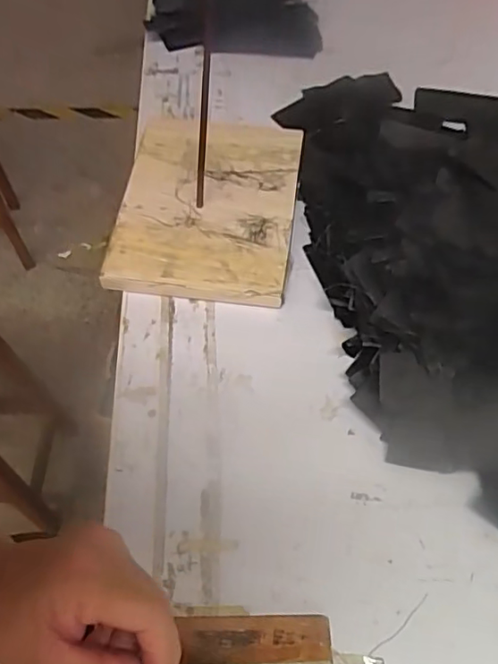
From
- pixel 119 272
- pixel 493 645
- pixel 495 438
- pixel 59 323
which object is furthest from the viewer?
pixel 59 323

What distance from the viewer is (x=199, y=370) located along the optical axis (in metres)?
0.524

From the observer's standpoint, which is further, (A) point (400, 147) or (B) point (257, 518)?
(A) point (400, 147)

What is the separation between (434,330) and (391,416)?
0.080 meters

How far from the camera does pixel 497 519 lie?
17.18 inches

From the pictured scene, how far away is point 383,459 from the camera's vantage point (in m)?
0.469

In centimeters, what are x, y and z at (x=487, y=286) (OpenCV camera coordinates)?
(19.9, -3.0, 48.2)

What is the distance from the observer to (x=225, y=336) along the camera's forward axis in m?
0.550

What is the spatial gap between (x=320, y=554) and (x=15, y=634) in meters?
0.279

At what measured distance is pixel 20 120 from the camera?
2.128m

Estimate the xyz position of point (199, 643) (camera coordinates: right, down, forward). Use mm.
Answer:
(-36, 232, 354)

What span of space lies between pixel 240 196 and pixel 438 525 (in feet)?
1.332

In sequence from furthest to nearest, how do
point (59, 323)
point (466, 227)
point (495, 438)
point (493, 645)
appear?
point (59, 323), point (466, 227), point (495, 438), point (493, 645)

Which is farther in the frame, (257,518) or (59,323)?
(59,323)

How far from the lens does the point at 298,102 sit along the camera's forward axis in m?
0.775

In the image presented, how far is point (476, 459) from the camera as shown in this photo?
1.499ft

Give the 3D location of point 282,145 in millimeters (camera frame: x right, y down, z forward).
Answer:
(37, -201, 691)

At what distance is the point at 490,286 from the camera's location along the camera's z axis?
1.577 feet

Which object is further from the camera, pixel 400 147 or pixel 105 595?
pixel 400 147

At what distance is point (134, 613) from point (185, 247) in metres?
0.441

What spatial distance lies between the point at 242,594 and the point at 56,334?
1.300 metres

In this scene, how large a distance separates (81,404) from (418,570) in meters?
1.123

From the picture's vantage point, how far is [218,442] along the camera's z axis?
0.479 meters
